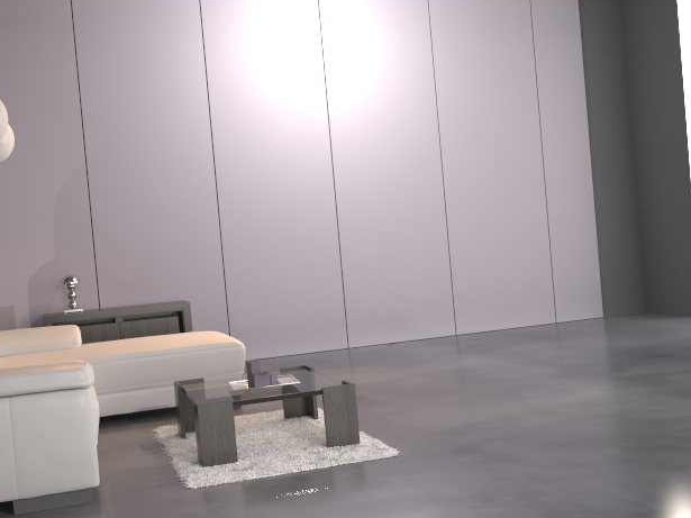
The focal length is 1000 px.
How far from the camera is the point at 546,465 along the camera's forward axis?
3769mm

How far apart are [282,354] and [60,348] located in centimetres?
254

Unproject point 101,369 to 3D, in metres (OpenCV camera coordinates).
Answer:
(-1.35, 0.61, 5.63)

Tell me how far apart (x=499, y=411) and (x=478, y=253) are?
401cm

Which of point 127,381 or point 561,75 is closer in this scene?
point 127,381

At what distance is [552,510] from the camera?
317 centimetres

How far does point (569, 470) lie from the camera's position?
12.0 ft

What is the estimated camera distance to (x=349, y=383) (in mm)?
4473

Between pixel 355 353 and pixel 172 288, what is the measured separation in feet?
5.16

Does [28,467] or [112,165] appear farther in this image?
[112,165]

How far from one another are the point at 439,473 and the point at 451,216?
5.16 metres

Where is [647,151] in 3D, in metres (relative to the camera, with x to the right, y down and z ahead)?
(2.81, -1.00, 9.11)

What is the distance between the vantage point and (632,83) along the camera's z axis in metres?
9.27

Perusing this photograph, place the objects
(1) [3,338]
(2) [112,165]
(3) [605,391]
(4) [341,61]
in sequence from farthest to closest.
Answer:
(4) [341,61] > (2) [112,165] > (1) [3,338] > (3) [605,391]

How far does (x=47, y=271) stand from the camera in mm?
7880

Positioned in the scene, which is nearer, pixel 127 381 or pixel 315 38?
pixel 127 381

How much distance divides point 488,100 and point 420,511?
6.12 metres

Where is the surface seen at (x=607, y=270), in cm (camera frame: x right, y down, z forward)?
(247, 11, 925)

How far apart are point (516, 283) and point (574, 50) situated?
7.38ft

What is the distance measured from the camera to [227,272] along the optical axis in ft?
27.1

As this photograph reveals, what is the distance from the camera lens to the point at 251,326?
327 inches

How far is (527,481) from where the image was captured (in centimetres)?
356

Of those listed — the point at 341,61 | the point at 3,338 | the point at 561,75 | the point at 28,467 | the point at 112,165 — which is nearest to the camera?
the point at 28,467
